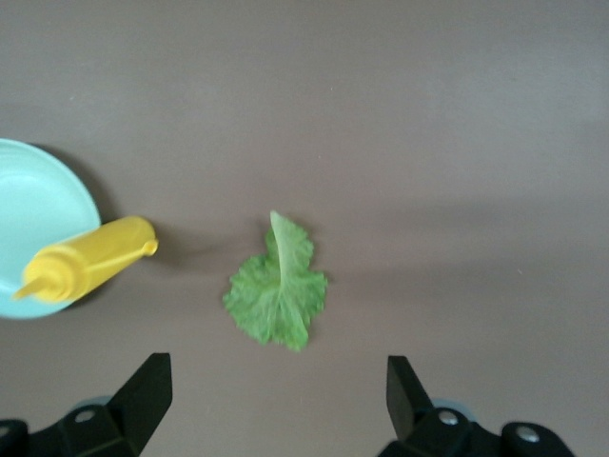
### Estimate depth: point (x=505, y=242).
Approximately 43.5 centimeters.

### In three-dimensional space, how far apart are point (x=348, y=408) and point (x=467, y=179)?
Around 32.6 centimeters, point to point.

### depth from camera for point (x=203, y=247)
About 43.1 centimeters from the camera.

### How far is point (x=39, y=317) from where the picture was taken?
44.7 centimeters from the camera.

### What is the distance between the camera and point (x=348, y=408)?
Depth: 48.2 centimeters.

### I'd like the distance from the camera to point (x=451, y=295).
Its depth is about 44.9 centimeters.

